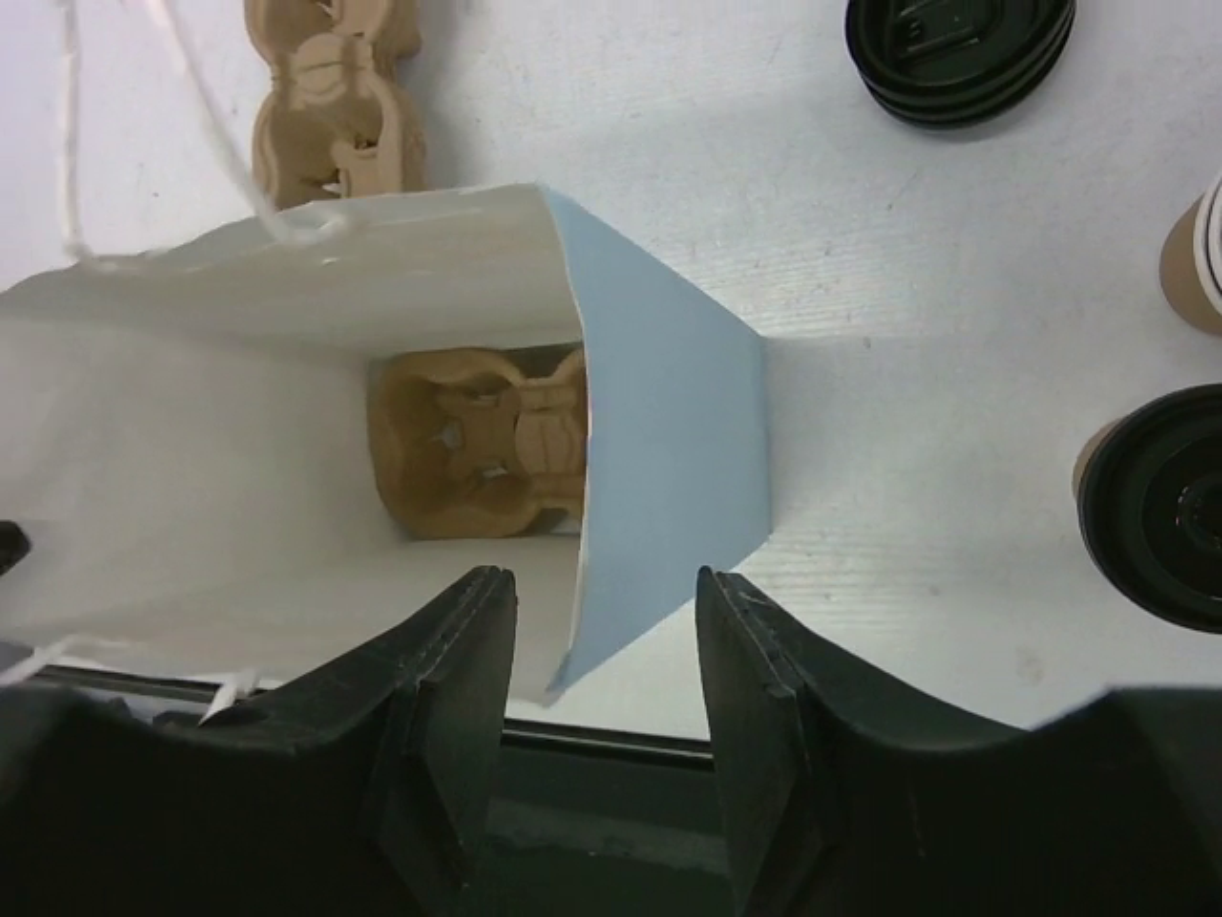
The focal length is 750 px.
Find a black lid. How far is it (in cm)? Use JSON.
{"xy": [948, 62], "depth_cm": 32.7}
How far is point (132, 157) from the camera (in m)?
0.553
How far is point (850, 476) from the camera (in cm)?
39.2
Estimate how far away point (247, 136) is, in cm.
51.2
